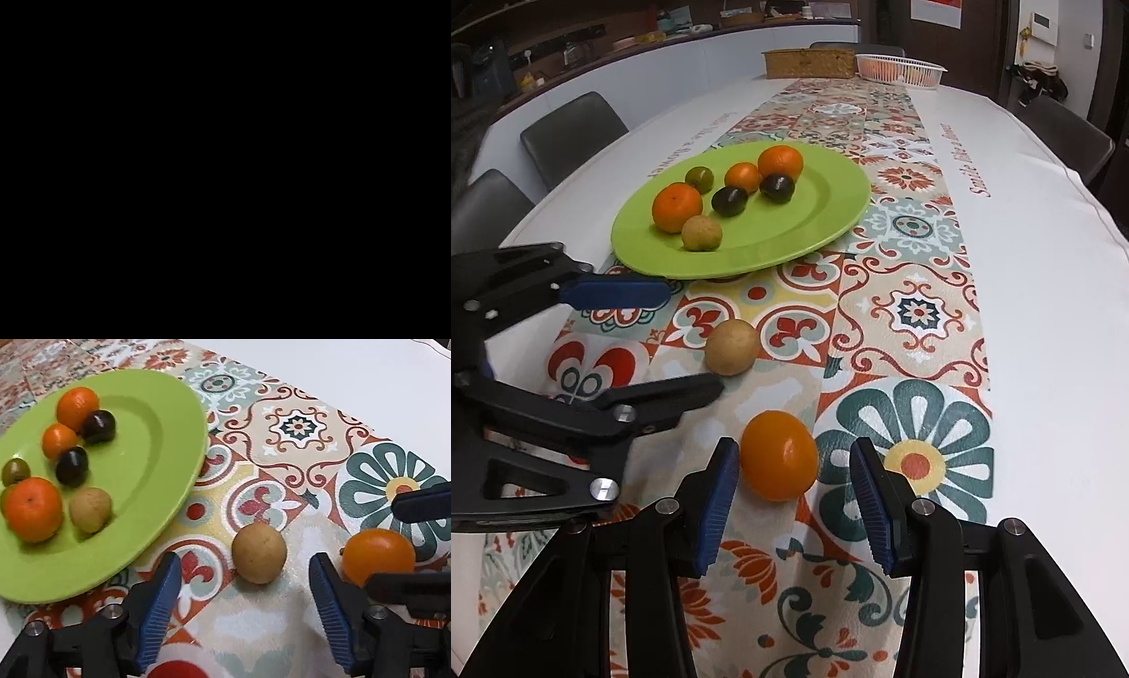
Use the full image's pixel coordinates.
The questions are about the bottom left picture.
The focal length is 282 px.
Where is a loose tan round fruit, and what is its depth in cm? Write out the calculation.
Position in the image: (258, 552)
Opposite edges: (245, 580), (272, 526)
Apparent size = sqrt((272 - 245)^2 + (580 - 526)^2) = 60 px
Real size: about 2.8 cm
Distance = focal length * real size / apparent size = 282 * 2.8 / 60 = 13.2 cm
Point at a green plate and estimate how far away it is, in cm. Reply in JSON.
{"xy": [157, 468], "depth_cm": 17.3}
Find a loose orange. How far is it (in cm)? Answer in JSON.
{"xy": [379, 556], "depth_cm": 11.7}
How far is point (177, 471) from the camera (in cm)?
16.3
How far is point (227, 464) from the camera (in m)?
0.188
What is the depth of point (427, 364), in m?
0.281
